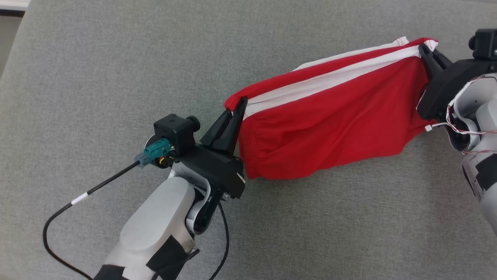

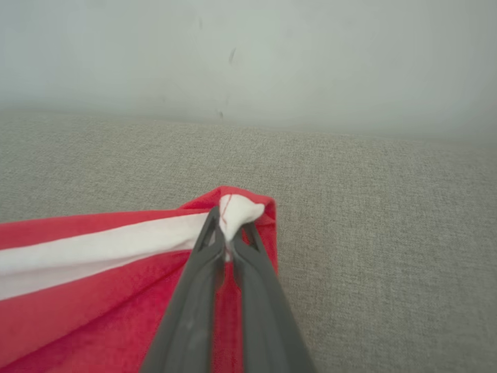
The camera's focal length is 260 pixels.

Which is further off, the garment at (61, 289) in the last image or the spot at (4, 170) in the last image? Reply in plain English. The spot at (4, 170) in the last image is the more distant one.
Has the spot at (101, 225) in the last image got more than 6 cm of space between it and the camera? yes
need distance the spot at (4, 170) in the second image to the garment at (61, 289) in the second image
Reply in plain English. It comes to 16.1 cm.
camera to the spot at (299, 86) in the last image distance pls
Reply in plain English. 32.9 cm, roughly.
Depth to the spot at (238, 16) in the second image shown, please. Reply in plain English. I'd say 28.3 cm.
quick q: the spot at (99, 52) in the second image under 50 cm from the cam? yes
